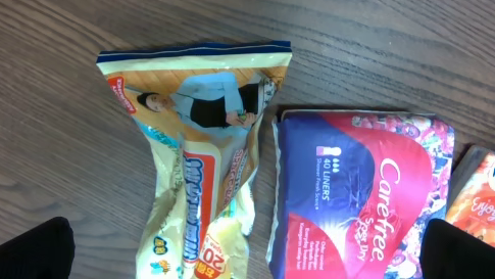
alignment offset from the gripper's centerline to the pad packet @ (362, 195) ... right by 8.5 centimetres / down by 7.6 centimetres
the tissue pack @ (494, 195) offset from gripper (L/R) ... right by 20.0 centimetres
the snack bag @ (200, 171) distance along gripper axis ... 10.4 centimetres
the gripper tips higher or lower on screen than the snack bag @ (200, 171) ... lower
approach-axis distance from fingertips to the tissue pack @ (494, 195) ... 13.7 centimetres
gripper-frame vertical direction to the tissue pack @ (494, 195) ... down
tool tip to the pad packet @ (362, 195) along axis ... 11.4 centimetres
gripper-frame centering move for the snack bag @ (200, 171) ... left by 2.6 centimetres / down by 4.9 centimetres
